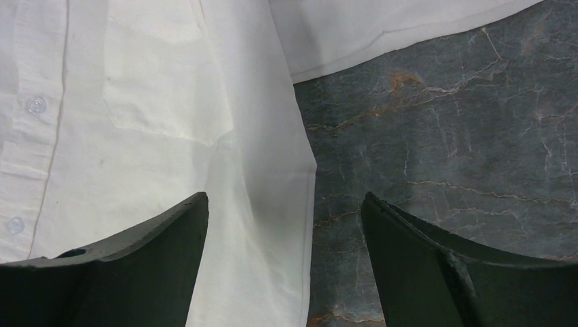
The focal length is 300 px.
How far past the fingertips, in the pointing direction, is the cloth @ (151,117)? Roughly is fine. Don't use digits.
Seventy millimetres

Teleop check — nudging the hand 50 millimetres forward, would it still be short of the chest pocket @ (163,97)? Write 1 for yes and 0 for no.
1

can u tell if the chest pocket is left or right of gripper
Left

Lateral offset, tool tip to the cloth @ (151,117)? Roughly is fine. Don't use digits.
Left: ninety-one millimetres

